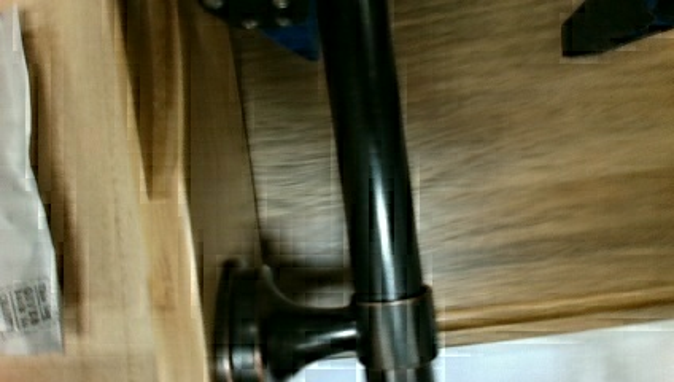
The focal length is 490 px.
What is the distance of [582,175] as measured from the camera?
21.7 cm

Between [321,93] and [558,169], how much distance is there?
0.359ft

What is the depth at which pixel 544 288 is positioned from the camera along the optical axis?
21.8 cm

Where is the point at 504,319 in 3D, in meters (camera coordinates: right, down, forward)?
(0.071, 0.059, 0.218)

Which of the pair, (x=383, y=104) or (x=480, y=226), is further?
(x=480, y=226)

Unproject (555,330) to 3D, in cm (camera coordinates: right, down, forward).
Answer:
(9.4, 6.4, 21.8)

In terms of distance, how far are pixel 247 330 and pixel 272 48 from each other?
0.409 ft

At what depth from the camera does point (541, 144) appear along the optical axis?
21.6cm

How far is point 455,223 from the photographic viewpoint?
0.710 ft

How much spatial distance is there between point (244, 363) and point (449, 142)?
0.13 metres

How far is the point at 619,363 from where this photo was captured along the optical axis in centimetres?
23.4

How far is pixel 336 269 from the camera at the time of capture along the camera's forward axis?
0.708 ft

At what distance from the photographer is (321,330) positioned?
0.482 feet

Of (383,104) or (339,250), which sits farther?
(339,250)

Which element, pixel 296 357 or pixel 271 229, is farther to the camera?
pixel 271 229

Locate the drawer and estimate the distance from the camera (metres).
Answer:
(509, 159), 0.216 metres

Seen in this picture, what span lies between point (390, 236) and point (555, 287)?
11.3cm

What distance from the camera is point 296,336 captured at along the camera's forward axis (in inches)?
5.74
